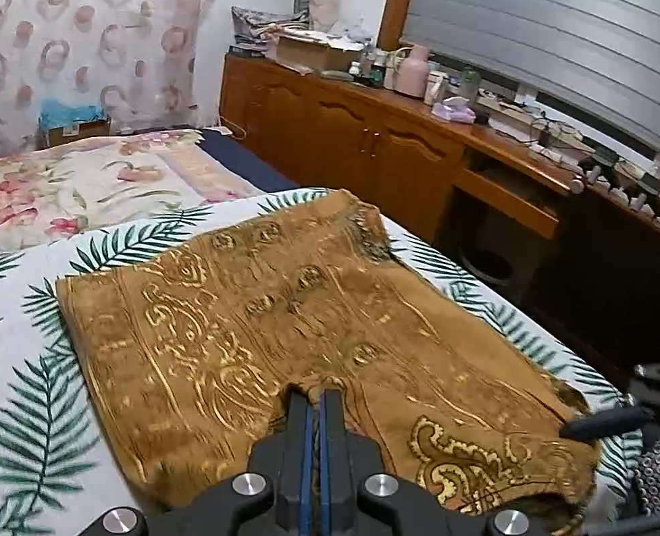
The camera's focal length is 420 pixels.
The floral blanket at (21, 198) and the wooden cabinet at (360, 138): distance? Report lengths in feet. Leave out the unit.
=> 4.3
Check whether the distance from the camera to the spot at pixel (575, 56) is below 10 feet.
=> Yes.
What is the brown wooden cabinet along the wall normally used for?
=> It is normally used for storing household things.
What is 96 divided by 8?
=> It is 12
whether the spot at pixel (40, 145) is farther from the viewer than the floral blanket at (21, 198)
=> Yes.
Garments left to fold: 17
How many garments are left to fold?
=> There are 17 garments left to fold.
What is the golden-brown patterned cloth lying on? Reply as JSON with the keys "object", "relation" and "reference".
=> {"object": "golden-brown patterned cloth", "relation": "on", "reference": "white sheet with green leaves"}
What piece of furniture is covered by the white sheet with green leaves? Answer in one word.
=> Bed
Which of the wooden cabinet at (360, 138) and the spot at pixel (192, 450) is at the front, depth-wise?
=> spot at pixel (192, 450)
